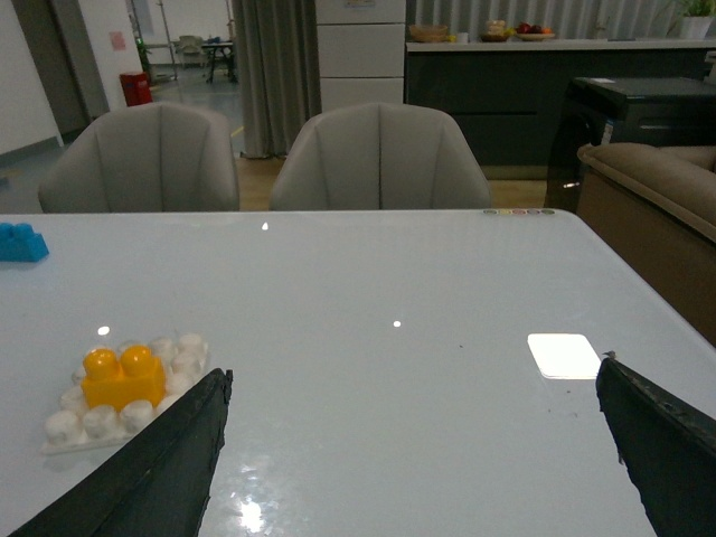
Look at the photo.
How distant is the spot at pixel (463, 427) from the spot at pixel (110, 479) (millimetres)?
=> approximately 393 millimeters
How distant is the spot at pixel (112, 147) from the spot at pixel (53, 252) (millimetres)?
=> approximately 349 millimeters
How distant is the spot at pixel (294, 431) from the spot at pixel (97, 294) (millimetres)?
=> approximately 395 millimeters
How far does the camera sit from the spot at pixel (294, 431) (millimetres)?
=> approximately 414 millimeters
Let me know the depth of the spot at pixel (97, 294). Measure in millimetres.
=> approximately 628 millimeters
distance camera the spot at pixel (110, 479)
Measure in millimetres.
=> approximately 67 millimeters
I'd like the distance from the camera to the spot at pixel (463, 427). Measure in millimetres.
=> approximately 418 millimeters
